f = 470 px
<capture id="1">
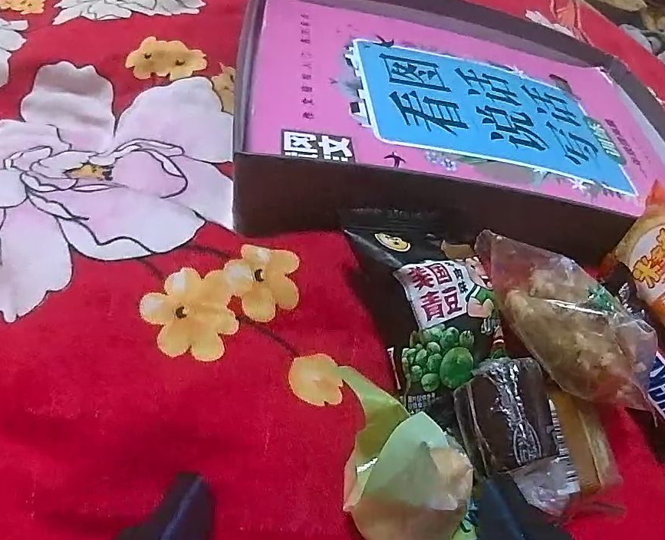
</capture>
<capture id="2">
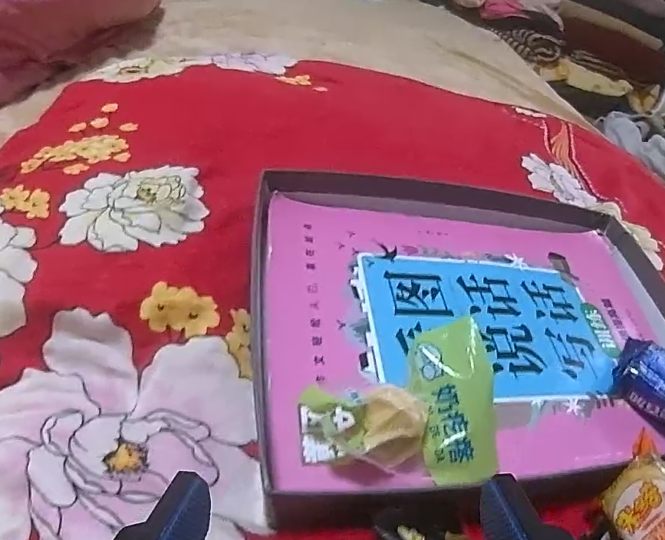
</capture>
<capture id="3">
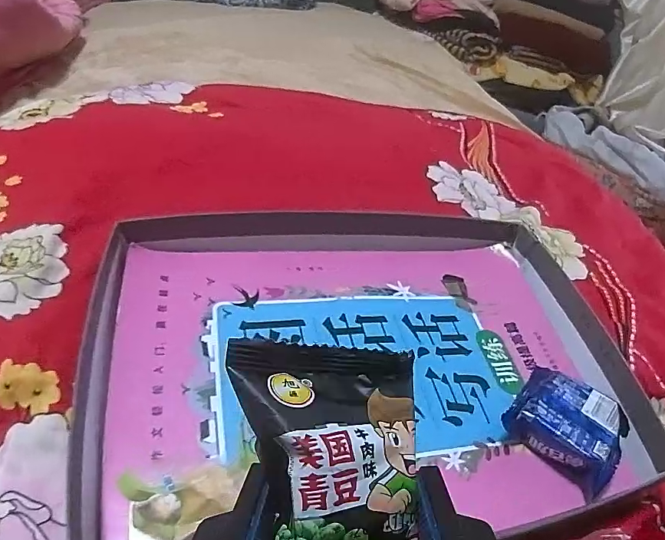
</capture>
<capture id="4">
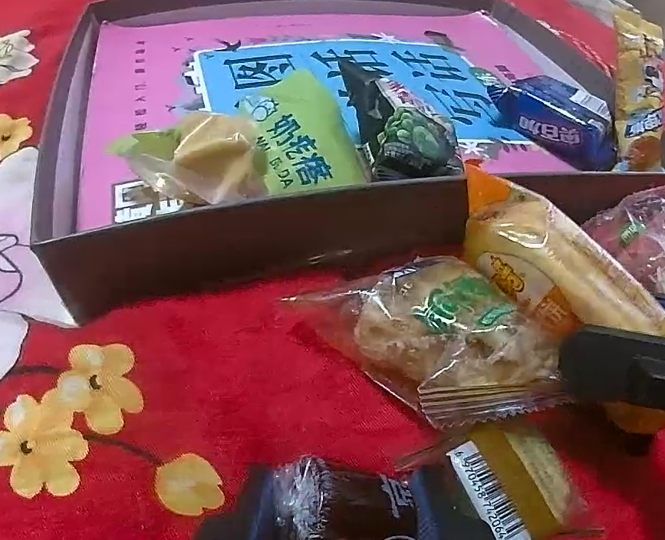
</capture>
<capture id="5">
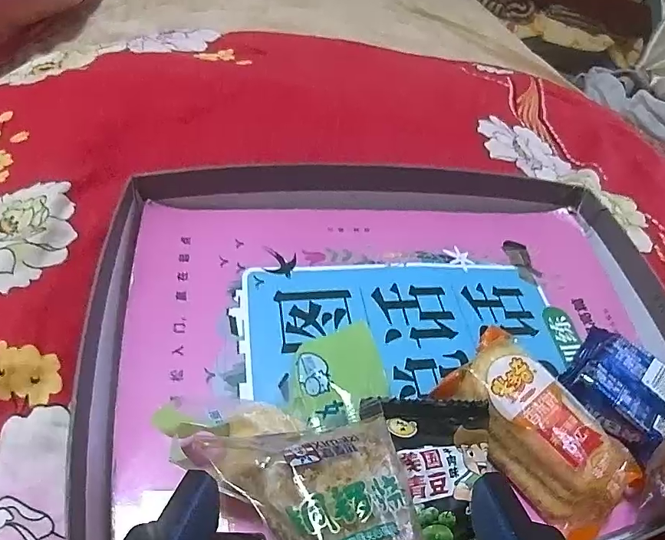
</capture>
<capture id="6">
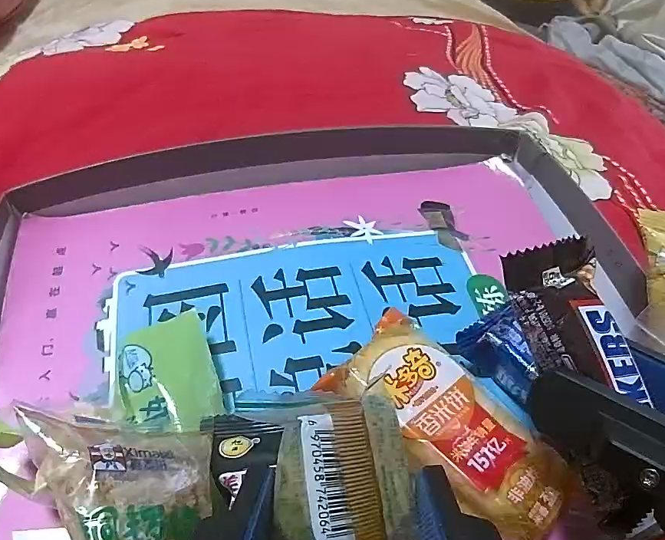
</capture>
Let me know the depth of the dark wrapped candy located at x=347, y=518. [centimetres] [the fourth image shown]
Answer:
9.4
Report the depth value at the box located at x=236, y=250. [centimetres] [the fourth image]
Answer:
13.5
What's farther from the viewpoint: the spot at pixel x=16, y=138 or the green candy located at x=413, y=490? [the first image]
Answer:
spot at pixel x=16, y=138
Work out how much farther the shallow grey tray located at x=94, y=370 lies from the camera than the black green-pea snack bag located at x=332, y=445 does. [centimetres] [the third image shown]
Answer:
11.4
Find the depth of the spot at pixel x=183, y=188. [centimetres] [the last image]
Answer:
24.2
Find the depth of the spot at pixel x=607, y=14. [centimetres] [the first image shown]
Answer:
131.5
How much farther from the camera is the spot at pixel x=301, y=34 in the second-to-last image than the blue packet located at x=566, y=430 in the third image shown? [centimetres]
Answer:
38.2
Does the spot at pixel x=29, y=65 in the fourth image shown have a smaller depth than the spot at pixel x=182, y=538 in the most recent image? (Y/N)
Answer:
N.
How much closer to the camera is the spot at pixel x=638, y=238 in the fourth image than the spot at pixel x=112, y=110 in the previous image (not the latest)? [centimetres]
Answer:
19.9
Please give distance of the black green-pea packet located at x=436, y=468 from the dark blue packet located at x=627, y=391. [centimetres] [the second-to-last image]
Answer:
11.3
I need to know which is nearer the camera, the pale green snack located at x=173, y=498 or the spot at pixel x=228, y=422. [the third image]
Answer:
pale green snack located at x=173, y=498
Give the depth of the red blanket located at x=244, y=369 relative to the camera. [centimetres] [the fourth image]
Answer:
12.5
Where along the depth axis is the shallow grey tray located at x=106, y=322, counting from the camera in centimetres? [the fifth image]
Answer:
18.9
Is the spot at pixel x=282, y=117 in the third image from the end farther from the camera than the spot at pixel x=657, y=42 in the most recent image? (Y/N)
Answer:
N.
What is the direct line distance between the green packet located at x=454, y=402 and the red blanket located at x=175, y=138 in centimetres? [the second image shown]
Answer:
32.5
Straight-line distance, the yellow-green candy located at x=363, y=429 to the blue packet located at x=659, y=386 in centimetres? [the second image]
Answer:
18.7
